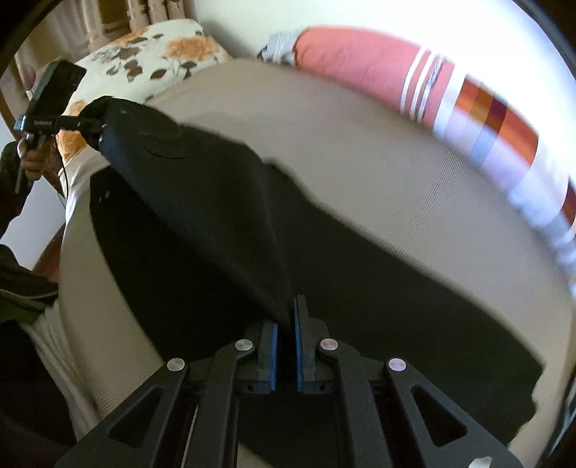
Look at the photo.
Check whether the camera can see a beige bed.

Yes

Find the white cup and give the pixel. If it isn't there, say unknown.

unknown

